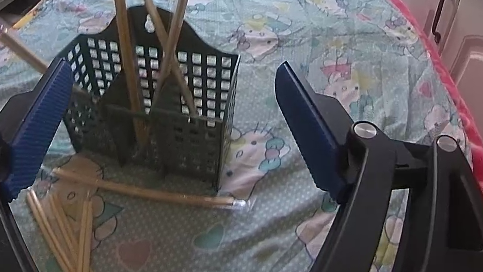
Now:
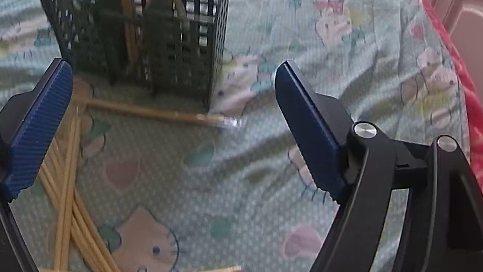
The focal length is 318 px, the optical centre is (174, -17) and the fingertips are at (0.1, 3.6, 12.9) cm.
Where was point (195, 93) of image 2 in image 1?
[204, 176]
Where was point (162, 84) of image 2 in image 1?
[171, 166]
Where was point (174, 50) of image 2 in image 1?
[182, 133]
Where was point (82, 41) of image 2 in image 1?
[89, 127]
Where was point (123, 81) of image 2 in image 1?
[132, 162]
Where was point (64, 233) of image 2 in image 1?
out of view
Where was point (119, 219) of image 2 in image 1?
out of view
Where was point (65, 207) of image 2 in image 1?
out of view
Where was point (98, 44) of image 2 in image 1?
[106, 130]
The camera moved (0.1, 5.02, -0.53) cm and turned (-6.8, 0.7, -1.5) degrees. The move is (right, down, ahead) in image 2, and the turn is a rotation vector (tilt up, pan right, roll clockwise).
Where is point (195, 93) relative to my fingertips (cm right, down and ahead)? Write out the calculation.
Match in image 1: (204, 176)
Lens distortion: too large to triangulate
Depth ≈ 30.0 cm
Right of the camera ≈ 2.2 cm
Down from the camera ≈ 10.9 cm
From the fingertips = (right, down, depth) − fingertips = (2.2, 10.9, 30.0) − (0.1, 3.6, 12.9) = (2.1, 7.3, 17.1) cm
Between the fingers? no
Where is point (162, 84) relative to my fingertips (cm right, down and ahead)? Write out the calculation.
Match in image 1: (171, 166)
Lens distortion: too large to triangulate
Depth ≈ 30.9 cm
Right of the camera ≈ -1.1 cm
Down from the camera ≈ 10.2 cm
From the fingertips = (right, down, depth) − fingertips = (-1.1, 10.2, 30.9) − (0.1, 3.6, 12.9) = (-1.2, 6.6, 18.0) cm
Between the fingers? no
